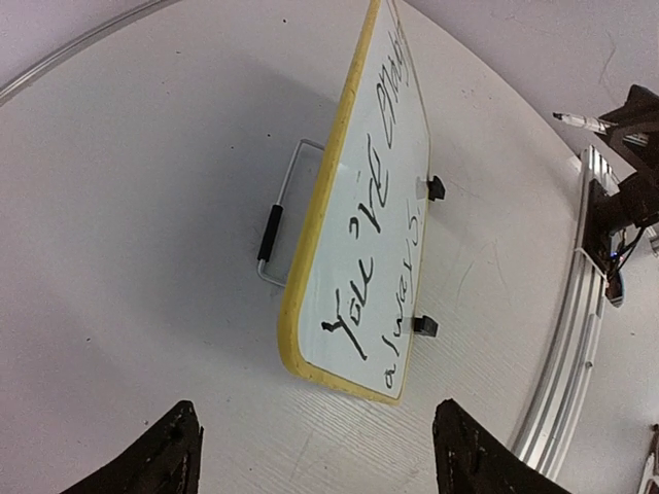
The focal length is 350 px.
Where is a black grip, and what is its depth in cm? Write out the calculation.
Position in the image: (275, 213)
Edge pixels: (262, 260), (278, 204)
Size in the image = √((278 − 262)² + (260 − 204)²) = 58 px
Physical size ≈ 5.5 cm
Distance = focal length × physical size ÷ size in the image = 350 × 5.5 ÷ 58 = 33.2 cm
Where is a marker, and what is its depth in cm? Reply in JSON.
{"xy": [591, 124], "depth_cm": 18.6}
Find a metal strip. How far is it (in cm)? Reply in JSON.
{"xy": [95, 35], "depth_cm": 34.6}
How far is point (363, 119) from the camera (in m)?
0.170
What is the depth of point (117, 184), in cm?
28.8
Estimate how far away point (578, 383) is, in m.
0.351
